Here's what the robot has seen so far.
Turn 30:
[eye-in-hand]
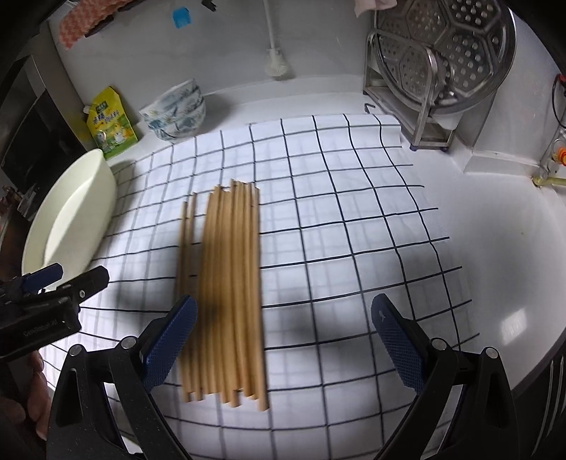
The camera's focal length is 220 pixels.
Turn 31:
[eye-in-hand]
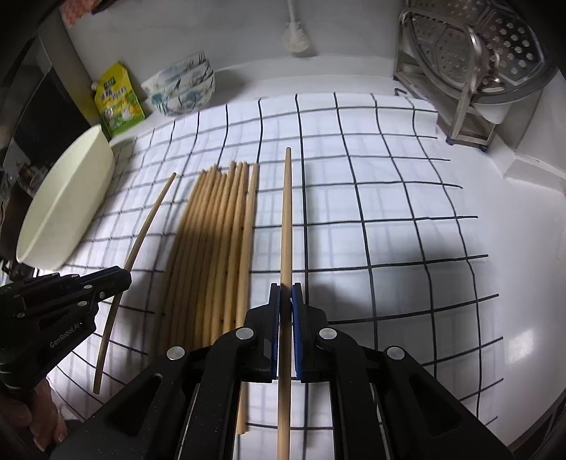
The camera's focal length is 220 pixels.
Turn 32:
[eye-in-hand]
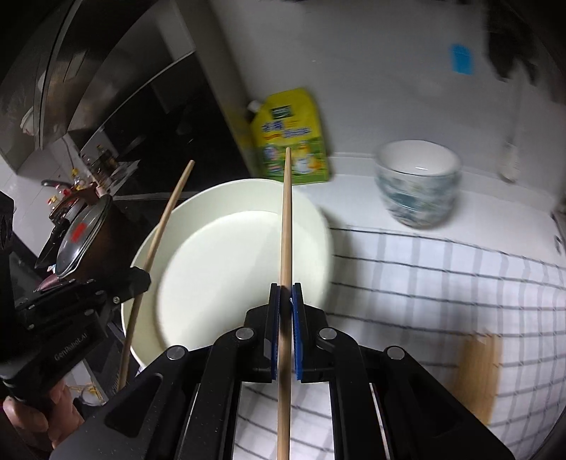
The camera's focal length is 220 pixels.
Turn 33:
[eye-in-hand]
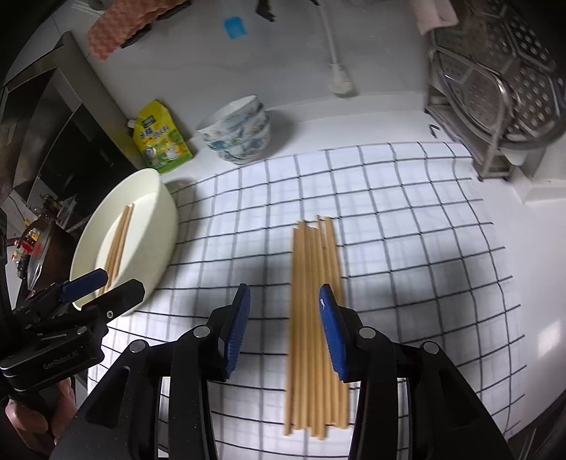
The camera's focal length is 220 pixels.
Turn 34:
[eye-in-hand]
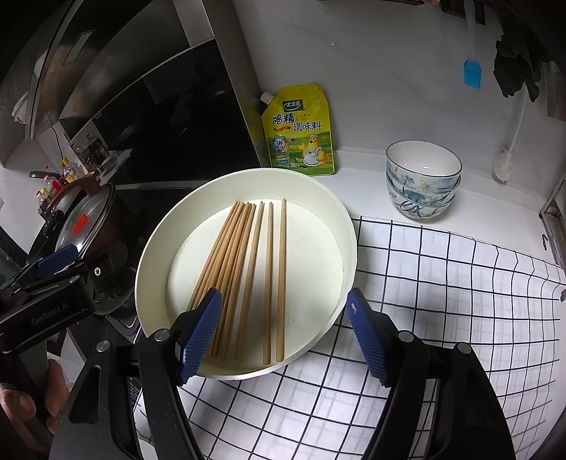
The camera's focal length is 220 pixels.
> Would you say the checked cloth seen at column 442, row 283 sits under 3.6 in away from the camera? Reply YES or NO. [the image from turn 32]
NO.
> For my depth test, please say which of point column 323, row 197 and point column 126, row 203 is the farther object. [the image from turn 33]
Point column 126, row 203 is more distant.
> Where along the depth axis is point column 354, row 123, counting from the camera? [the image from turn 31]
That's 8.6 in.
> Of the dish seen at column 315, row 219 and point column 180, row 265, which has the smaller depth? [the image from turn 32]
It looks like the dish seen at column 315, row 219 is nearer.
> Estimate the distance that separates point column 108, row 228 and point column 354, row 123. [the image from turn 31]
Somewhere around 13.3 in.
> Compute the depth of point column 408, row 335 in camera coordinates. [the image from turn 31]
Somewhere near 4.8 in.
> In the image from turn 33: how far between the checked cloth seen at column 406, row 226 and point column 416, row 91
~13.0 in
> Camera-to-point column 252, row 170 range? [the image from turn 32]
It's about 15.1 in away.
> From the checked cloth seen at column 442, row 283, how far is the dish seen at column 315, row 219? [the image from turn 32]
approx 7.1 in
